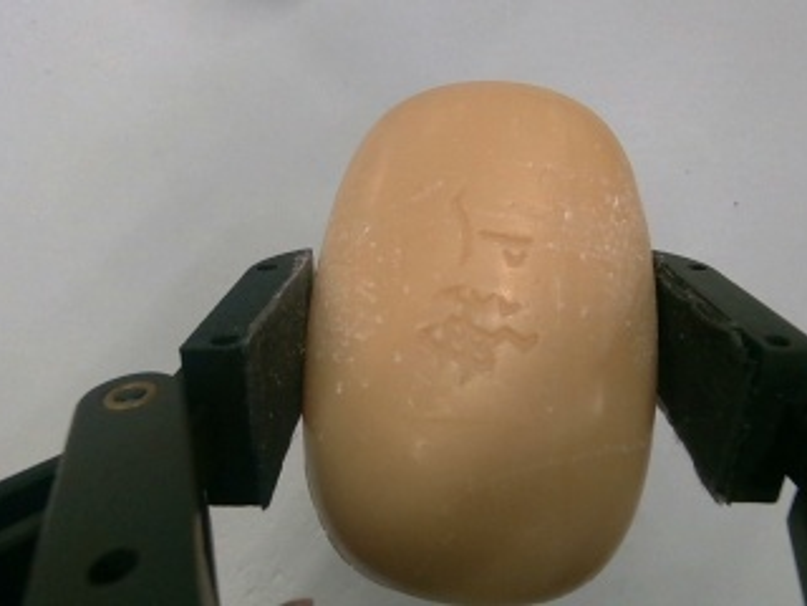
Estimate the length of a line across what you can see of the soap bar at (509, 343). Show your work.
Real span ~ 5.5 cm
Edge pixels: (308, 343), (654, 343)
Span in pixels = 654 - 308 = 346 px
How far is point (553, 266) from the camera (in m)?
0.08
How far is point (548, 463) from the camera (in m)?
0.07
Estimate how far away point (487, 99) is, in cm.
9.2
